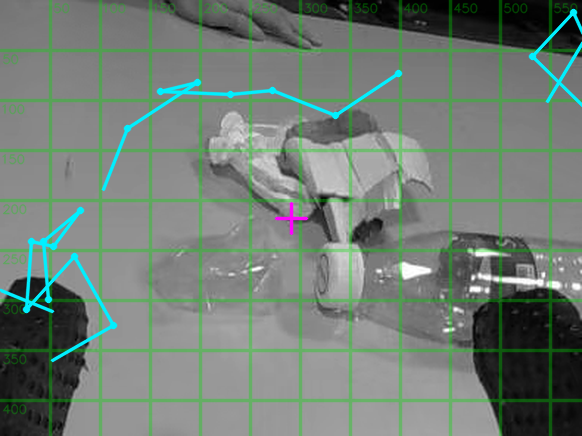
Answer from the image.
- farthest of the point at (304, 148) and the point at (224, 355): The point at (304, 148).
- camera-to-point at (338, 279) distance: 10.6 inches.
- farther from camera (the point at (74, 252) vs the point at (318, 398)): The point at (74, 252).
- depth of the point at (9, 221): 10.8 inches.
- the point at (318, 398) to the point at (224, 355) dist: 1.6 inches.
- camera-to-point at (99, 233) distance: 11.2 inches.
